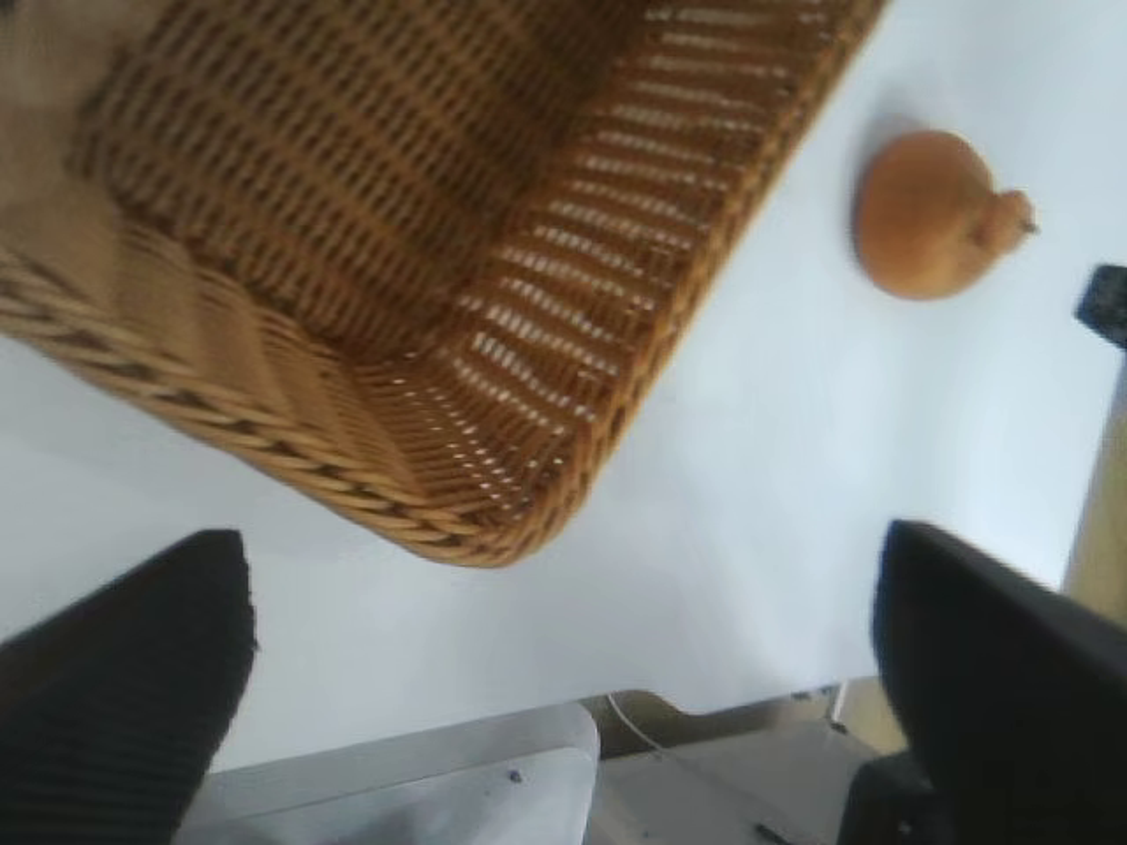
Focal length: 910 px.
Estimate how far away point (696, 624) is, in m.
0.488
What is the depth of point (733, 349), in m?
0.452
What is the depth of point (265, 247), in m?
0.284
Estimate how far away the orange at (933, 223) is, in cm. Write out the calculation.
Real span ≈ 8.5 cm
Edges: (869, 159), (984, 273)
Span in pixels = √((984 − 869)² + (273 − 159)²) = 162 px
Distance = focal length × real span ÷ span in pixels = 910 × 8.5 ÷ 162 = 47.7 cm
